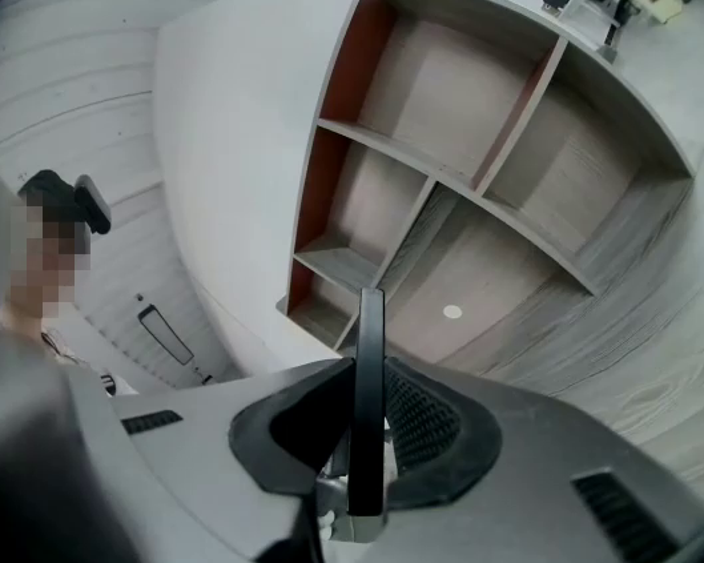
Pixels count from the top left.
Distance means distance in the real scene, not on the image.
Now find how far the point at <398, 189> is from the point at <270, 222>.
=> 18.7 in.
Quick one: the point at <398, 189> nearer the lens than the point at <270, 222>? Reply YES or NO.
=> YES.
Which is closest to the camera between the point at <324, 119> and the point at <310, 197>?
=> The point at <324, 119>.
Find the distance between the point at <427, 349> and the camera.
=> 26.0 in.
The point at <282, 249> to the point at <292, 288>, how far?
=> 7.9 in.
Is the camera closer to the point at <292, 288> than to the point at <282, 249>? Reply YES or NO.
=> YES.
